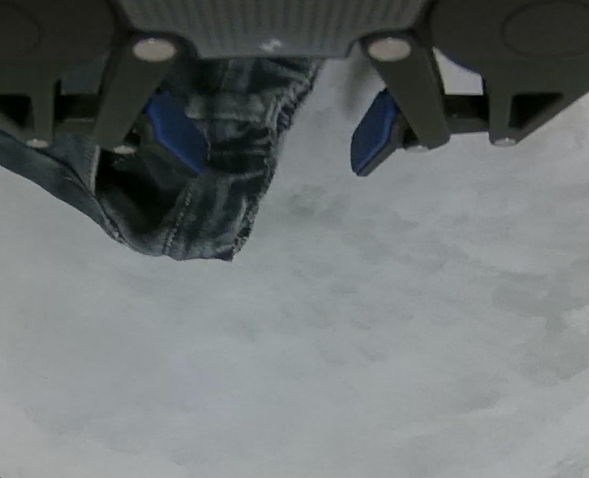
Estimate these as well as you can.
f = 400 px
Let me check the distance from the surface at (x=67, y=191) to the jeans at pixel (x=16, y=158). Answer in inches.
It comes to 1.5 inches.
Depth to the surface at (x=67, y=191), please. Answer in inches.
Estimated at 7.0 inches.
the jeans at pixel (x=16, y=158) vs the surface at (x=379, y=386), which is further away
The surface at (x=379, y=386), by depth.
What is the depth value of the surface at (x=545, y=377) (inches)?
12.8 inches from the camera.
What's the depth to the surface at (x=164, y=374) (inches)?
Roughly 12.0 inches.
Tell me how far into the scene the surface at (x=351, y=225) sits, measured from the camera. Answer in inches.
Around 9.7 inches.
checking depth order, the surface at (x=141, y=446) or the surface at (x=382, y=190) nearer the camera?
I'd say the surface at (x=382, y=190).
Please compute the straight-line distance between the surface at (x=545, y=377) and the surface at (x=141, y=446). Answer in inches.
Looks like 17.0 inches.
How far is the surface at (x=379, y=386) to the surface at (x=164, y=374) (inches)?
Around 7.2 inches.
